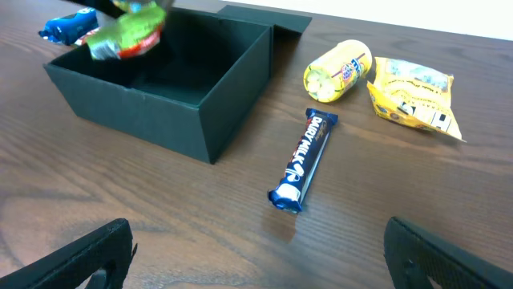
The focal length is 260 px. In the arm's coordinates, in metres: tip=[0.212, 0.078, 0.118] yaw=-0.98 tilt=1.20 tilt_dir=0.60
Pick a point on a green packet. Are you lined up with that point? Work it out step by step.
Green packet: pixel (123, 39)
Going straight down, the gripper lands: below the image
Error right in the image ≈ -0.129 m
Error up in the image ≈ 0.211 m
Image right, in the arm's axes = (cos(yaw), sin(yaw)) = (cos(-0.98), sin(-0.98)) = (0.557, -0.830)
Image up, in the arm's axes = (-sin(yaw), cos(yaw)) = (0.830, 0.557)
Move = error right × image right + error up × image up = -0.129 × (0.557, -0.830) + 0.211 × (0.830, 0.557) = (0.103, 0.225) m
New position = tip + move = (0.212, 0.078) + (0.103, 0.225) = (0.315, 0.303) m
Length of the move = √(0.103² + 0.225²) = 0.247 m
Lined up (within 0.02 m)? 0.247 ≥ 0.02, so no
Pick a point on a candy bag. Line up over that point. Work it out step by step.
Candy bag: pixel (410, 88)
Going straight down, the gripper lands: below the image
Error right in the image ≈ 0.181 m
Error up in the image ≈ 0.218 m
Image right, in the arm's axes = (cos(yaw), sin(yaw)) = (cos(-0.98), sin(-0.98)) = (0.557, -0.830)
Image up, in the arm's axes = (-sin(yaw), cos(yaw)) = (0.830, 0.557)
Move = error right × image right + error up × image up = 0.181 × (0.557, -0.830) + 0.218 × (0.830, 0.557) = (0.282, -0.029) m
New position = tip + move = (0.212, 0.078) + (0.282, -0.029) = (0.494, 0.049) m
Length of the move = √(0.282² + (-0.029)²) = 0.283 m
Lined up before moving (within 0.02 m)? 0.283 ≥ 0.02, so no
